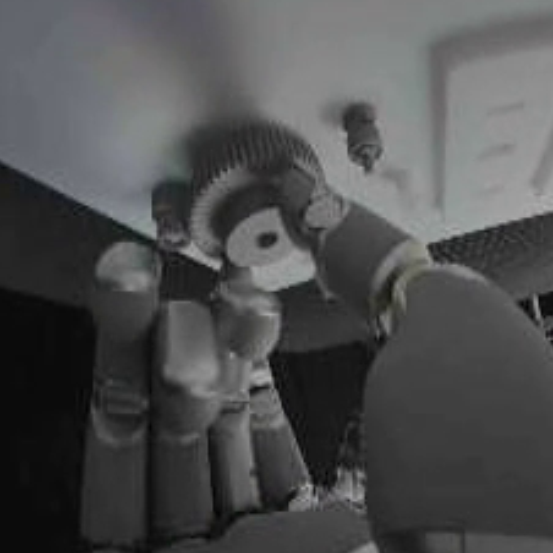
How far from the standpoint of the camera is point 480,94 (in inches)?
4.08

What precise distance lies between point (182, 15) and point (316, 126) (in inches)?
2.48

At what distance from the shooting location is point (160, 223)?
146 mm

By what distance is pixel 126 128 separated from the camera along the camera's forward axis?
11.5 centimetres

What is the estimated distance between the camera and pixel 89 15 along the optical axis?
0.246ft

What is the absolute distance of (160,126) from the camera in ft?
0.387

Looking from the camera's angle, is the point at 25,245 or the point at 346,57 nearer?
the point at 346,57

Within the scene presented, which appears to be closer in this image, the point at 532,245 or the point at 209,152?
the point at 209,152

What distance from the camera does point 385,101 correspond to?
11.5cm

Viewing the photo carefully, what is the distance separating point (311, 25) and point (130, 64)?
0.056 m

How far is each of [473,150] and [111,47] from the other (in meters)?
0.151

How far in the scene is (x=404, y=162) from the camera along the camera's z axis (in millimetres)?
149

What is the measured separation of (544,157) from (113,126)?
0.205 m

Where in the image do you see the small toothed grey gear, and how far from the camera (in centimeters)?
(250,201), 12.5 centimeters

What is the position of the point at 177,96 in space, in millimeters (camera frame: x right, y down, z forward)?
(-35, -50, 107)

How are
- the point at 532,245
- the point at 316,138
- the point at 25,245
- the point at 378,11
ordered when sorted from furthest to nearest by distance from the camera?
the point at 532,245 > the point at 25,245 > the point at 316,138 > the point at 378,11

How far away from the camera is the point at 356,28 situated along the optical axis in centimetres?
8.9

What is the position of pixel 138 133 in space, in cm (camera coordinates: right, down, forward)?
(-5.4, -4.4, 11.9)
